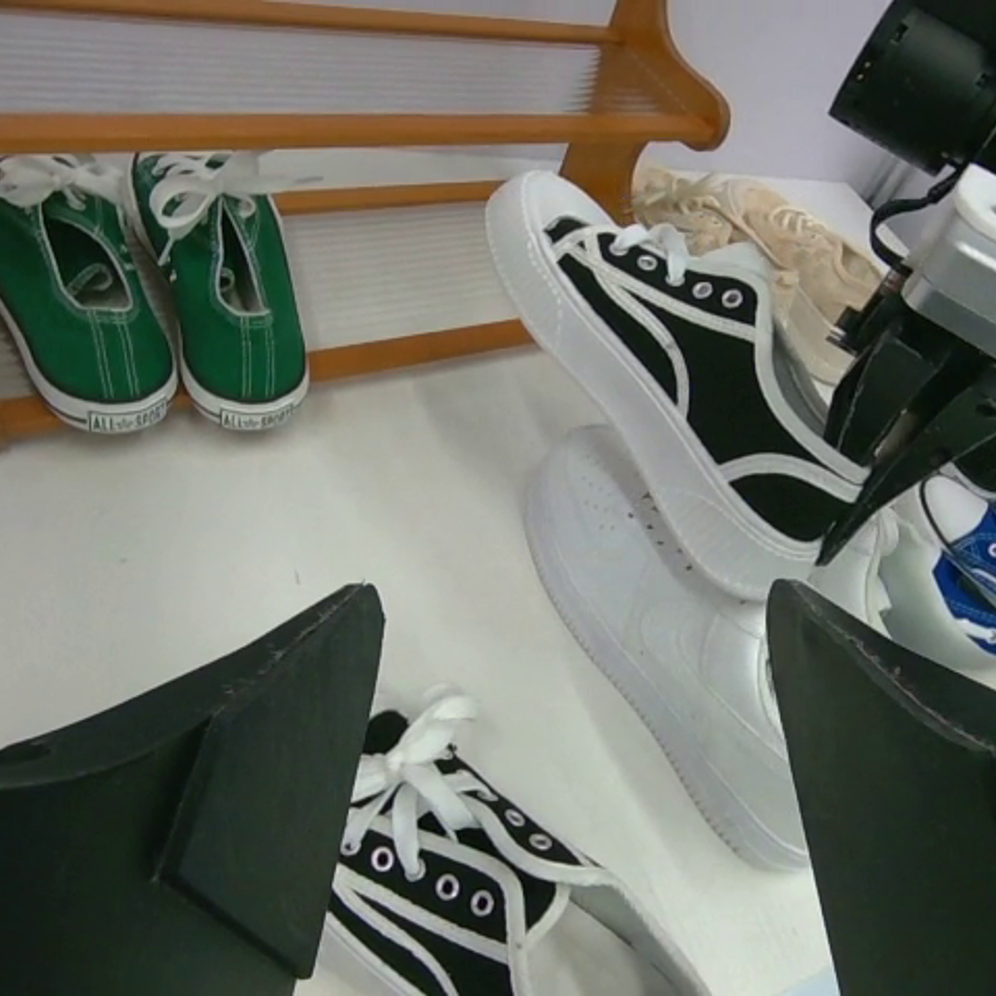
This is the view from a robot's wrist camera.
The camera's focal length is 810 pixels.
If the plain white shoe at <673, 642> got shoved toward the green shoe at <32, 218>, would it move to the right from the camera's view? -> no
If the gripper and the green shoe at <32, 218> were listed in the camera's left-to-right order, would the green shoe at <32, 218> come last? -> no
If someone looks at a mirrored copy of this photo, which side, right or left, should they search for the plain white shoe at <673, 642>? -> left
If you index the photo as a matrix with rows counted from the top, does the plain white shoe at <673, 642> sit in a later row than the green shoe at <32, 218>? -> yes
